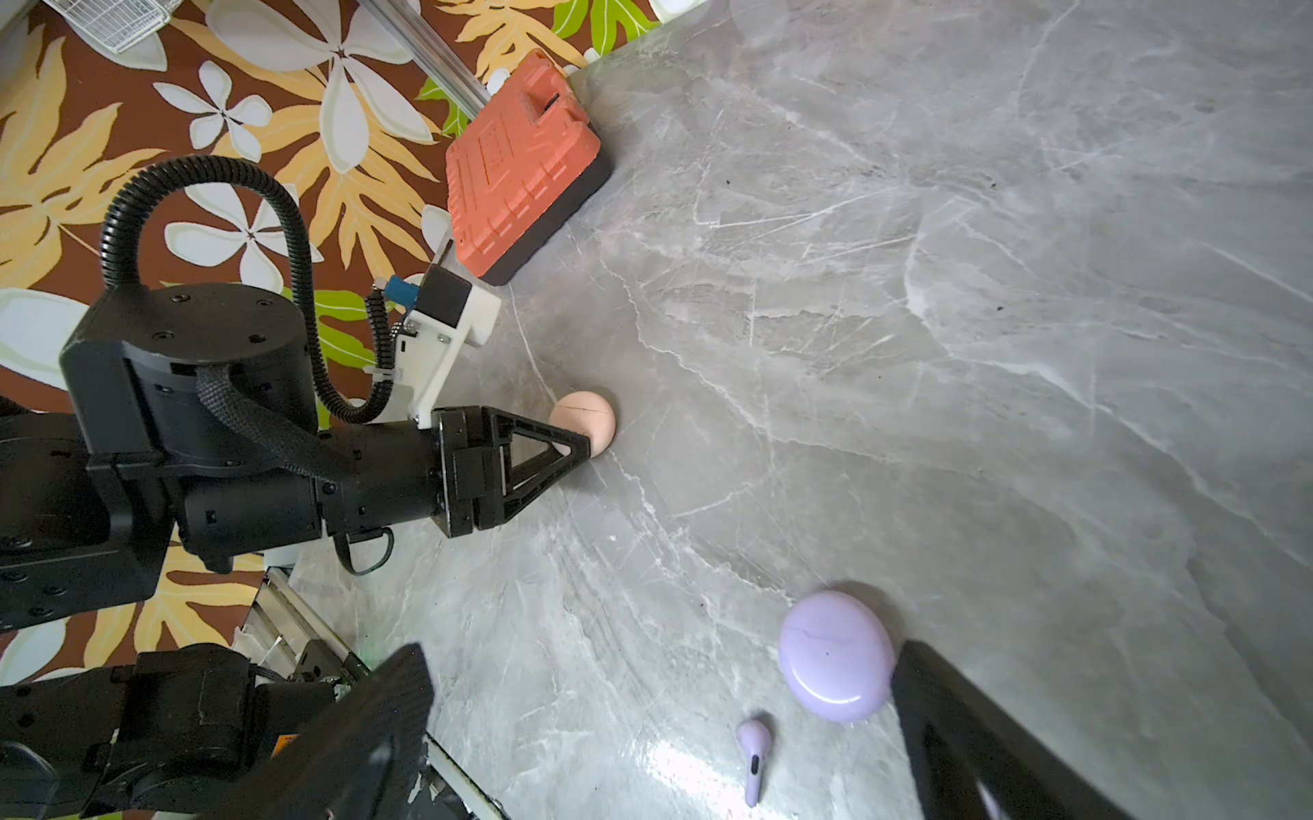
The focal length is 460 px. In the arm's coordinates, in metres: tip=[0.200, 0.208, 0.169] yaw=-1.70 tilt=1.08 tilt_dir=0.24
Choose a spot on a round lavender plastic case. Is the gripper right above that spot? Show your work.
Round lavender plastic case: at (836, 650)
Going straight down, the gripper lands at: (840, 677)
Gap right in the picture ≈ 0.000 m
Gap up in the picture ≈ 0.009 m
Picture right, in the arm's axes = (cos(yaw), sin(yaw)) = (cos(-1.70), sin(-1.70)) = (-0.129, -0.992)
Picture up, in the arm's axes = (-sin(yaw), cos(yaw)) = (0.992, -0.129)
Move = gap right × picture right + gap up × picture up = 0.000 × (-0.129, -0.992) + 0.009 × (0.992, -0.129) = (0.009, -0.001) m
Goal = tip + move = (0.200, 0.208) + (0.009, -0.001) = (0.209, 0.207) m
Length of the move = √(0.009² + (-0.001)²) = 0.009 m
Lined up (within 0.02 m)? 0.009 < 0.02, so yes
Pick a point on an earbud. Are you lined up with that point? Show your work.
Earbud: at (754, 736)
Going straight down, the gripper lands at: (840, 677)
Gap right in the picture ≈ -0.046 m
Gap up in the picture ≈ -0.023 m
Picture right, in the arm's axes = (cos(yaw), sin(yaw)) = (cos(-1.70), sin(-1.70)) = (-0.129, -0.992)
Picture up, in the arm's axes = (-sin(yaw), cos(yaw)) = (0.992, -0.129)
Move = gap right × picture right + gap up × picture up = -0.046 × (-0.129, -0.992) + (-0.023) × (0.992, -0.129) = (-0.017, 0.049) m
Goal = tip + move = (0.200, 0.208) + (-0.017, 0.049) = (0.183, 0.257) m
Length of the move = √((-0.017)² + 0.049²) = 0.052 m
Lined up (within 0.02 m)? 0.052 ≥ 0.02, so no
